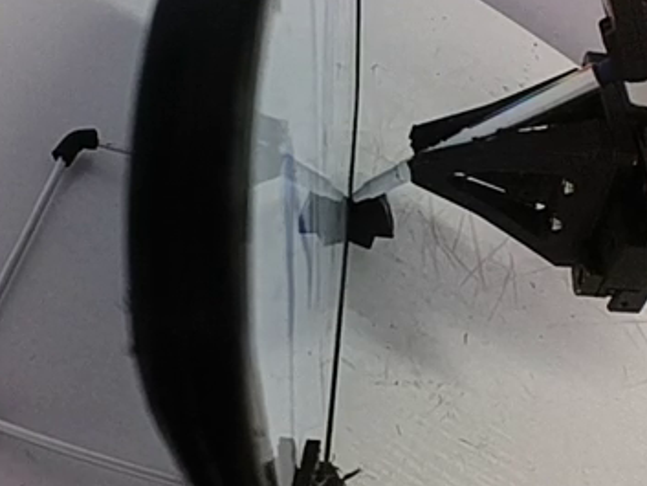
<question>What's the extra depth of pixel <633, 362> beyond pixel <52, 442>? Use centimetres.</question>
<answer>Approximately 14.9 centimetres.</answer>
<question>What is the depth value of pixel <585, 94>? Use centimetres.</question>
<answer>Approximately 22.9 centimetres.</answer>
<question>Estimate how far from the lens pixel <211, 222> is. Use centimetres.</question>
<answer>Approximately 4.2 centimetres.</answer>
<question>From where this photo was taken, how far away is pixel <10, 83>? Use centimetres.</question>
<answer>Approximately 30.8 centimetres.</answer>
